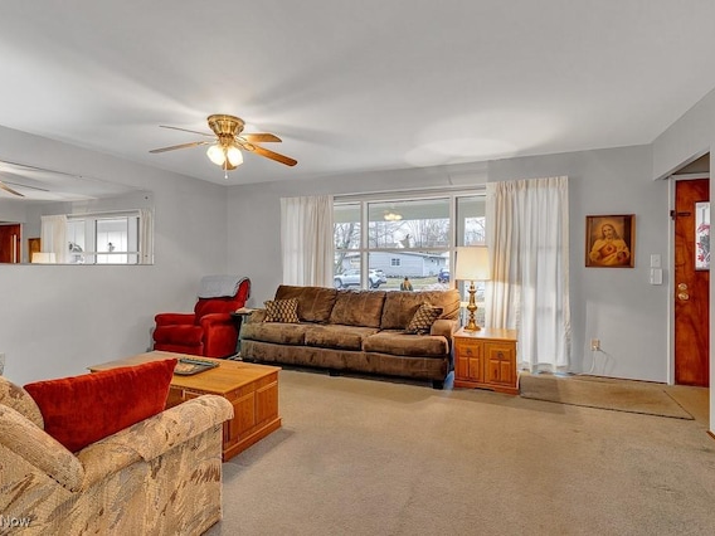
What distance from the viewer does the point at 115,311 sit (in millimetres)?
4693

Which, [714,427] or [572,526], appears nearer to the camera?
[572,526]

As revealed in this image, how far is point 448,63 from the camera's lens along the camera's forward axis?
2.51m

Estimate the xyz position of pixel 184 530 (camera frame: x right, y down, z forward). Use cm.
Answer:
(-74, 113, 171)

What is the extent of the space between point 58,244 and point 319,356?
2.98m

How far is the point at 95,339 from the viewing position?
4.48 m

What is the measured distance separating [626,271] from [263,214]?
486 centimetres

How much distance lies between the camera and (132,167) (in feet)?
16.1

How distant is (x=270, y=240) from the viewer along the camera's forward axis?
611cm

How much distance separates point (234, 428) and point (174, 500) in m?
0.93

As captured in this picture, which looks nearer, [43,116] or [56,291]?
[43,116]

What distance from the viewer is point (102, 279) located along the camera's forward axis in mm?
4581

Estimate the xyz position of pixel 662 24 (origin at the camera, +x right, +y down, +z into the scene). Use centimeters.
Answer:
(163, -130, 208)

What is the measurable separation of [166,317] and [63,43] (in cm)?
324

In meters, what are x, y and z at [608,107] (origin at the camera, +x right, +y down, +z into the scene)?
(2.05, -1.31, 3.17)

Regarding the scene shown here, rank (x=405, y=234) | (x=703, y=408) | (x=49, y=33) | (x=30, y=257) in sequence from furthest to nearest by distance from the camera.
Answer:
(x=405, y=234) → (x=30, y=257) → (x=703, y=408) → (x=49, y=33)

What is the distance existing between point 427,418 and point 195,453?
1.91 metres

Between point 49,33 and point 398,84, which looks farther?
point 398,84

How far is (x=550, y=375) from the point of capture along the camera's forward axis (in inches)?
171

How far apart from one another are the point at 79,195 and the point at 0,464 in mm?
4084

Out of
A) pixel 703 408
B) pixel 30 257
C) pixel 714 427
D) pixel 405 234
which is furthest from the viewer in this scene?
pixel 405 234

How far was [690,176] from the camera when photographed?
3.91m

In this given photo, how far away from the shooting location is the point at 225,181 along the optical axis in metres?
6.11
